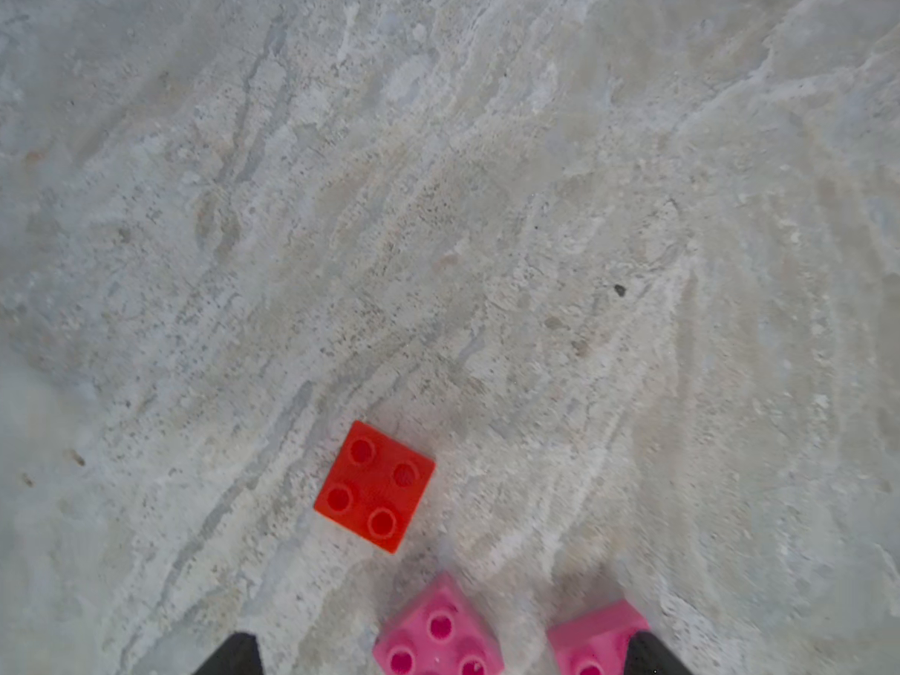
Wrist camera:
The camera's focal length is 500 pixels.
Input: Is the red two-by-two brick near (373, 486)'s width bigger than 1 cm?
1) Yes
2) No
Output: 1)
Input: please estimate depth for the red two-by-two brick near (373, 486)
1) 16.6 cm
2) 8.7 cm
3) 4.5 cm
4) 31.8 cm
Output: 1)
